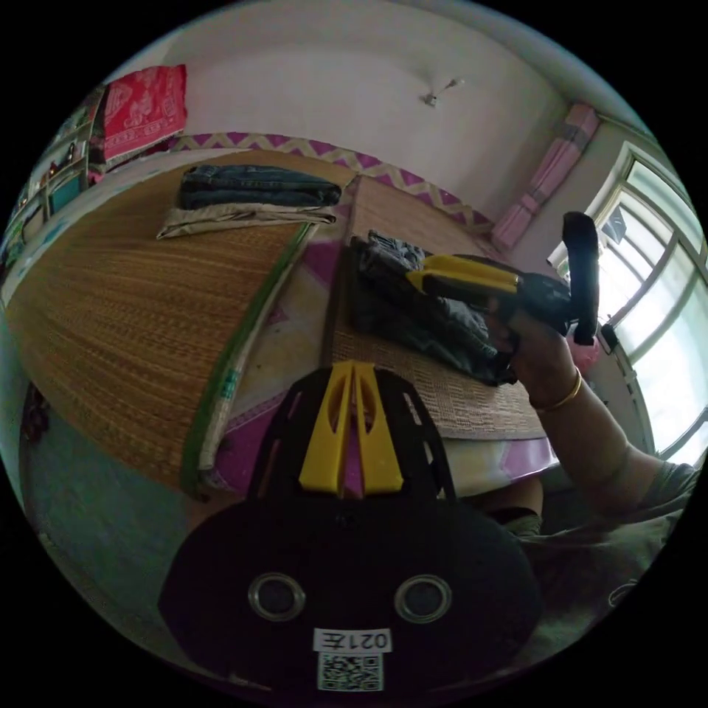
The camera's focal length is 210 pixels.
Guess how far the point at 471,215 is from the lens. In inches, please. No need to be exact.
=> 69 in
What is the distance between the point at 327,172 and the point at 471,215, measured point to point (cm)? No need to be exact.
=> 163 cm
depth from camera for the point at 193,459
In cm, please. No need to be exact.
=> 16 cm
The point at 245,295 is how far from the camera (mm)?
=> 294 mm
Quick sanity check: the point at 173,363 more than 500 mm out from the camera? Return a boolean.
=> false
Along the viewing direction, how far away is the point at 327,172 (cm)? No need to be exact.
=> 106 cm
